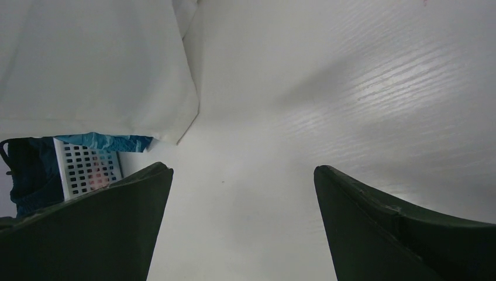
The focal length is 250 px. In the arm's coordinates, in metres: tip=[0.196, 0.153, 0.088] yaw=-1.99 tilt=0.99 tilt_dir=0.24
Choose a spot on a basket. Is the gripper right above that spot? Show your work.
Basket: pixel (88, 166)
Where the gripper would land: (310, 150)
Offset right in the image: about -0.379 m
Offset up in the image: about -0.071 m
Image right, in the arm's axes = (cos(yaw), sin(yaw)) = (cos(-1.99), sin(-1.99)) = (-0.407, -0.913)
Image up, in the arm's axes = (-sin(yaw), cos(yaw)) = (0.913, -0.407)
Move = offset right * image right + offset up * image up = -0.379 * (-0.407, -0.913) + (-0.071) * (0.913, -0.407) = (0.089, 0.375) m
Target = tip + move = (0.196, 0.153) + (0.089, 0.375) = (0.285, 0.528) m
Distance to move = sqrt(0.089^2 + 0.375^2) = 0.385 m
Lined up (within 0.02 m)? 0.385 >= 0.02, so no
